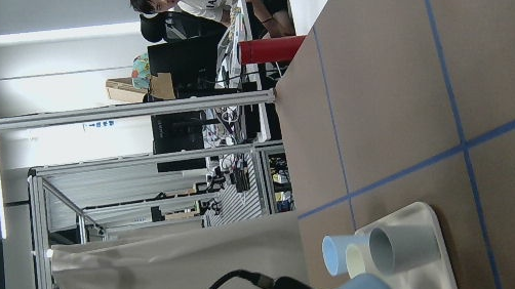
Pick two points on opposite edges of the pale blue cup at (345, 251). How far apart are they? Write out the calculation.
Actual size ≈ 7.5 cm
Edge pixels: (345, 235), (345, 274)
Apparent size = 274 - 235 = 39 px
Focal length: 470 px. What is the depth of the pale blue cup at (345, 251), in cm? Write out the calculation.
Depth = focal length * actual size / apparent size = 470 * 7.5 / 39 = 90.4 cm
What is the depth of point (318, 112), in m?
1.127
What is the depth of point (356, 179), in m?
0.970
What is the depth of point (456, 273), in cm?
67.9
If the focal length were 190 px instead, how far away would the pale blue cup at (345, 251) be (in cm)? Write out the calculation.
Depth = focal length * actual size / apparent size = 190 * 7.5 / 39 = 36.5 cm
